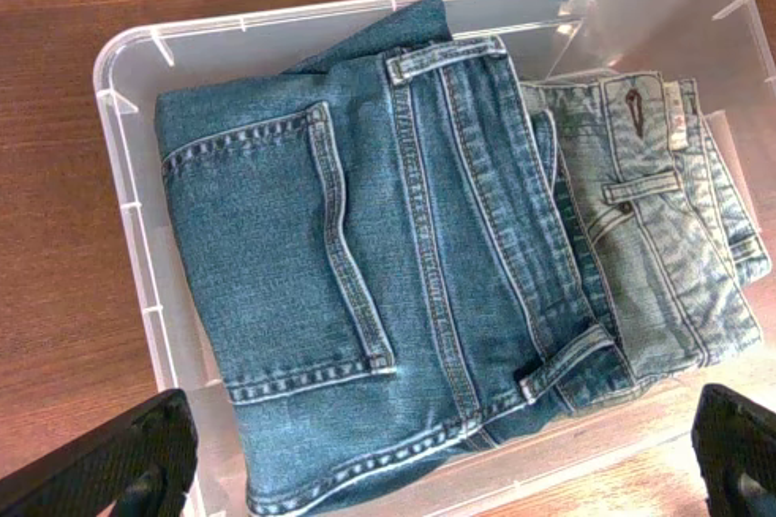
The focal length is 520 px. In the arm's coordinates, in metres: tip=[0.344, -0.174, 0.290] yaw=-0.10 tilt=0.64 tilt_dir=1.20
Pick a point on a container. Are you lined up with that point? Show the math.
Container: at (662, 16)
Where the gripper would land if it went straight down: (378, 351)
Gap right in the picture ≈ 0.201 m
Gap up in the picture ≈ 0.235 m
Picture right, in the arm's axes = (cos(yaw), sin(yaw)) = (cos(-0.10), sin(-0.10)) = (0.995, -0.100)
Picture up, in the arm's axes = (-sin(yaw), cos(yaw)) = (0.100, 0.995)
Move = gap right * picture right + gap up * picture up = 0.201 * (0.995, -0.100) + 0.235 * (0.100, 0.995) = (0.223, 0.214) m
New position = tip + move = (0.344, -0.174) + (0.223, 0.214) = (0.567, 0.040) m
Length of the move = sqrt(0.223^2 + 0.214^2) = 0.309 m
Lined up (within 0.02 m)? 0.309 >= 0.02, so no
